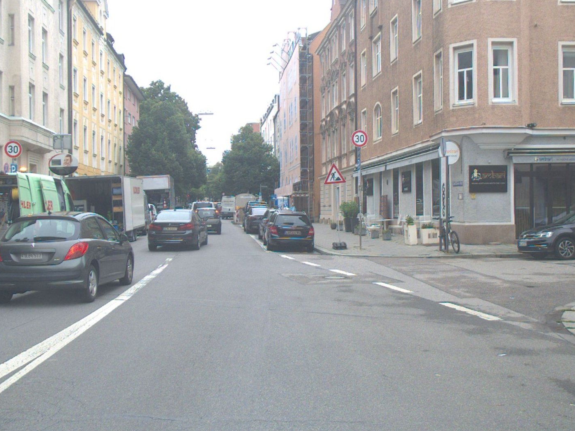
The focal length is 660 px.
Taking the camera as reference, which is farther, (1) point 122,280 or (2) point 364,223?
(2) point 364,223

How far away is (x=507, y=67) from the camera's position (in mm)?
23139

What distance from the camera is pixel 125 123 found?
75.4m

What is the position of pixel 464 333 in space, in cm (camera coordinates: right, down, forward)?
(224, 142, 842)

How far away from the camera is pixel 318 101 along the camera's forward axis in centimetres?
5969

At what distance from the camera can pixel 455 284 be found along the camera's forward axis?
13.4m

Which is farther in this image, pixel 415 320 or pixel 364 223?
pixel 364 223

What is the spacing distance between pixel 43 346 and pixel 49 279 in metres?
3.04

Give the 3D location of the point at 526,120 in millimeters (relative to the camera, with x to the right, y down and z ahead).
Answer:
(8335, -3159, 23167)

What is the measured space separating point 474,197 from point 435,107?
3773 millimetres

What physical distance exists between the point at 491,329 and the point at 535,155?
53.2 feet

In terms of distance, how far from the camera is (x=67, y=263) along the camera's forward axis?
1044cm

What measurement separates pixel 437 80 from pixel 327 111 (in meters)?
27.8

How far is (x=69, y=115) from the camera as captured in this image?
1850 inches

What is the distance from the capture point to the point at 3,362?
665 cm

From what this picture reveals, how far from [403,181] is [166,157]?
133ft

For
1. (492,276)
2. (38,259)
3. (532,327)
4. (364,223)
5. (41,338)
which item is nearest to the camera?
(41,338)

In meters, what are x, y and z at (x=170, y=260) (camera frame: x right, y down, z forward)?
(-3.47, 1.28, 19.56)

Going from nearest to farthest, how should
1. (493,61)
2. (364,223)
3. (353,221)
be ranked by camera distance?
1. (493,61)
2. (353,221)
3. (364,223)

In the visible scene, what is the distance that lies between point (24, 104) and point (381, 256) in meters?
22.3

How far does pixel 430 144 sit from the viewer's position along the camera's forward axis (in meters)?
26.7

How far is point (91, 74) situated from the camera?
54999 millimetres
